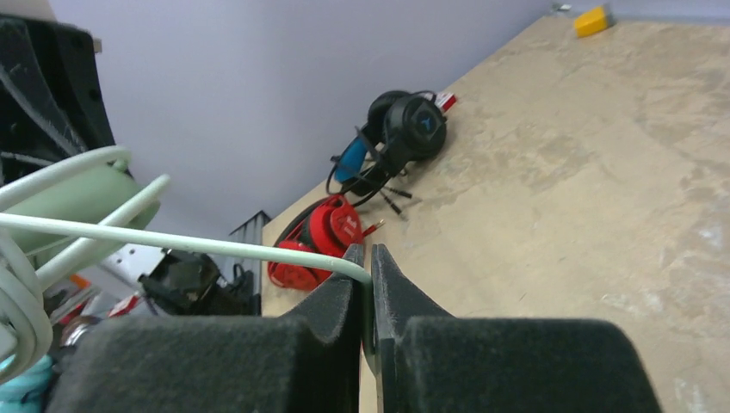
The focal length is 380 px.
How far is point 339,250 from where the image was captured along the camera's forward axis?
48.9cm

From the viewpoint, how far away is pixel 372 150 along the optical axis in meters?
0.570

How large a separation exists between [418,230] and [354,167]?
23.0cm

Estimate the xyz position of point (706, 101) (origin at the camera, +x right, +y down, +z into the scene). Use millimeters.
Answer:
(340, -114, 376)

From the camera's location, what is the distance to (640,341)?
0.271 meters

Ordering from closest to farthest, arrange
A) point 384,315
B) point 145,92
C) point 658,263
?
point 384,315 → point 658,263 → point 145,92

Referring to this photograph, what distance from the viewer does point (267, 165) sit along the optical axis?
77.8cm

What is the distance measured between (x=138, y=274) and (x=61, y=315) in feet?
4.124

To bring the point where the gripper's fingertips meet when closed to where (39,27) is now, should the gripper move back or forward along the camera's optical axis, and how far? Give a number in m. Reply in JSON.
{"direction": "forward", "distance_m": 0.069}

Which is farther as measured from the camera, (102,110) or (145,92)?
(145,92)

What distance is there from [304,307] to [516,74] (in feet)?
2.129

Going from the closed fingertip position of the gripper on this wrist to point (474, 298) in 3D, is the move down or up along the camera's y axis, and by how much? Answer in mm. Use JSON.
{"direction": "down", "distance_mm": 72}

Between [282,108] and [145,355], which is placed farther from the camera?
[282,108]

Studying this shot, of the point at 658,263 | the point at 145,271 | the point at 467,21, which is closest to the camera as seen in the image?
the point at 658,263

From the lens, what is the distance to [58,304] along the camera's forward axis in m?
1.394

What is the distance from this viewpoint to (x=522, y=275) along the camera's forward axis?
1.187 ft

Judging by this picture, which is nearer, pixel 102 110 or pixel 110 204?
pixel 110 204

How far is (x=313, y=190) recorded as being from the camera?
0.778 metres

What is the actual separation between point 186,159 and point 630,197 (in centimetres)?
72.9

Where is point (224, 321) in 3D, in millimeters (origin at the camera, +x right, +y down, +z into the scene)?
(-13, 10, 33)

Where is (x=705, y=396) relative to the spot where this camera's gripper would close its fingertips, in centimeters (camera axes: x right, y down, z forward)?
(21.0, 10.0, 8.2)

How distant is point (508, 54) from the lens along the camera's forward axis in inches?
26.99

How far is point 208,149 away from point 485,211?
554mm

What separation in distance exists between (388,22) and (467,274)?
518 millimetres

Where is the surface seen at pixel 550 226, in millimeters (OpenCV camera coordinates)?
(183, 14, 382)

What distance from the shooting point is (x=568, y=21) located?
0.644 meters

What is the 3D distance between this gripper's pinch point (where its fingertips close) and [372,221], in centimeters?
42.1
